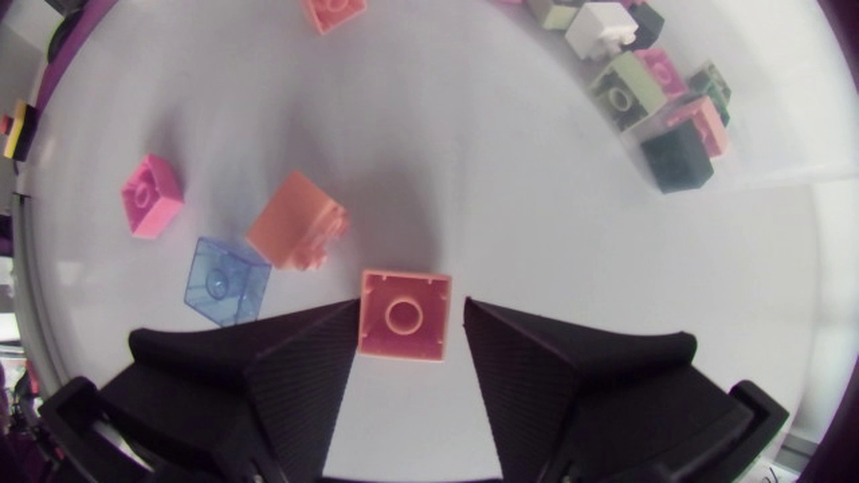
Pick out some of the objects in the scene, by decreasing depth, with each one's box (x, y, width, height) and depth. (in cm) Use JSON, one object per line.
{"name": "light green toy brick", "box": [591, 52, 77, 79], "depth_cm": 11.3}
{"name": "pink toy brick", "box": [358, 270, 93, 91], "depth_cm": 11.1}
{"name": "white toy brick", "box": [565, 1, 74, 59], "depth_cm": 10.8}
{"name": "transparent blue toy brick", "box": [185, 237, 86, 89], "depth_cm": 10.5}
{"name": "pink toy brick", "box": [246, 172, 103, 99], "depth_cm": 9.8}

